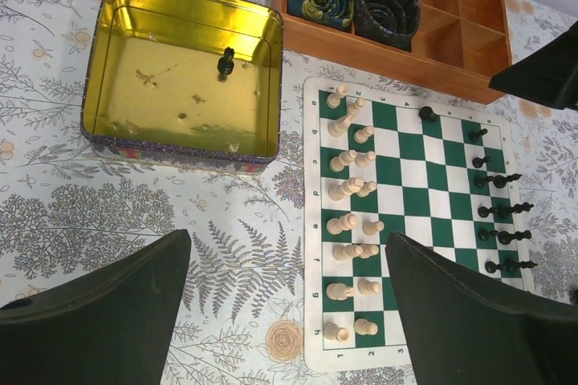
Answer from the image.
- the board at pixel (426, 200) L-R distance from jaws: Right 17.0 centimetres
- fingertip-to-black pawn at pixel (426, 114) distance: 38.5 centimetres
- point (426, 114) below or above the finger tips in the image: Above
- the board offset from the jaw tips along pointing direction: 19.7 centimetres
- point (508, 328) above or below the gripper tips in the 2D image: Below
